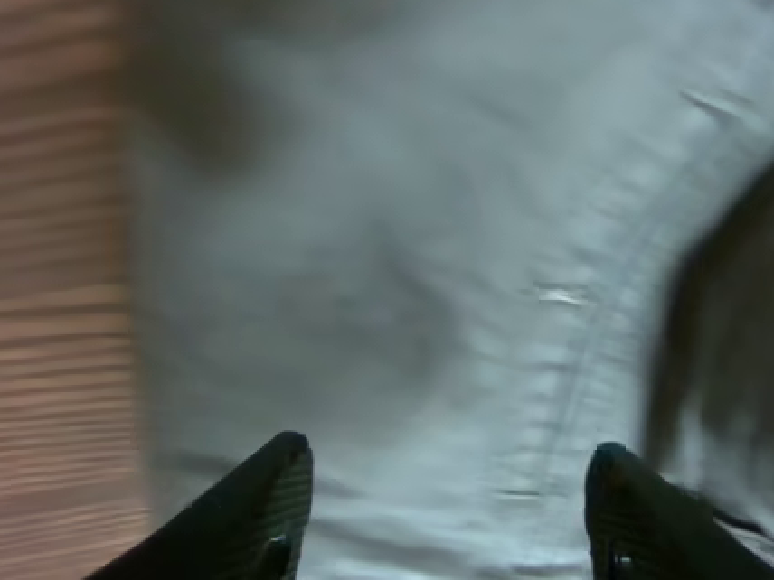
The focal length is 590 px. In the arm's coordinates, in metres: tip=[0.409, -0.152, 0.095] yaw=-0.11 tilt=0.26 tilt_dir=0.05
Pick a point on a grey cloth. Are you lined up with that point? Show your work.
Grey cloth: pixel (471, 118)
Where the gripper would land: (370, 234)
Offset right in the image ≈ 0.032 m
Offset up in the image ≈ 0.036 m
Image right, in the arm's axes = (cos(yaw), sin(yaw)) = (cos(-0.11), sin(-0.11)) = (0.994, -0.110)
Image up, in the arm's axes = (-sin(yaw), cos(yaw)) = (0.110, 0.994)
Move = offset right × image right + offset up × image up = 0.032 × (0.994, -0.110) + 0.036 × (0.110, 0.994) = (0.036, 0.032) m
New position = tip + move = (0.409, -0.152) + (0.036, 0.032) = (0.445, -0.120) m
Length of the move = √(0.036² + 0.032²) = 0.048 m
Lined up (within 0.02 m)? 0.048 ≥ 0.02, so no
